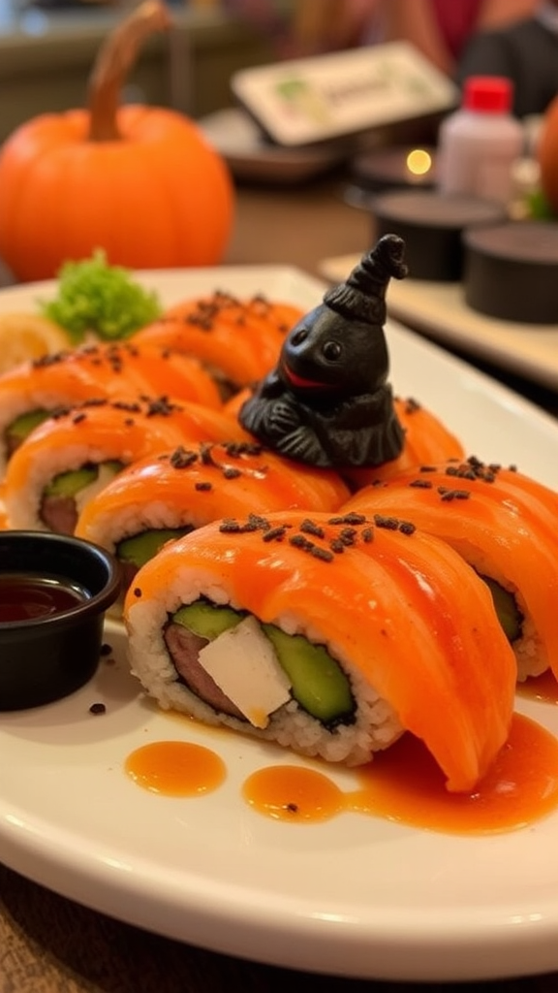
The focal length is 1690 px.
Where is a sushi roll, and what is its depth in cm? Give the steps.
Pixel: (326, 639)
Edges: (127, 594), (514, 685)
Apparent size = √((514 - 127)² + (685 - 594)²) = 398 px
Real size ≈ 7.3 cm
Depth = focal length × real size / apparent size = 1690 × 7.3 / 398 = 31.0 cm
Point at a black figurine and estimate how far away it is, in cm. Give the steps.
Pixel: (335, 375)
Edges: (304, 461), (387, 235)
Apparent size = √((387 - 304)² + (461 - 235)²) = 241 px
Real size ≈ 5.0 cm
Depth = focal length × real size / apparent size = 1690 × 5.0 / 241 = 35.1 cm
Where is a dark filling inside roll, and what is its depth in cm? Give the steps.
Pixel: (235, 667)
Edges: (164, 631), (355, 705)
Apparent size = √((355 - 164)² + (705 - 631)²) = 205 px
Real size ≈ 3.8 cm
Depth = focal length × real size / apparent size = 1690 × 3.8 / 205 = 31.3 cm
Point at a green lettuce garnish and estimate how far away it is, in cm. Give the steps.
Pixel: (101, 301)
Edges: (42, 303), (161, 308)
Apparent size = √((161 - 42)² + (308 - 303)²) = 119 px
Real size ≈ 3.5 cm
Depth = focal length × real size / apparent size = 1690 × 3.5 / 119 = 49.7 cm
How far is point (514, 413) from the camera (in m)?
0.457
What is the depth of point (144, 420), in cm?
37.4
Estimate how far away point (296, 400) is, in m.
0.355
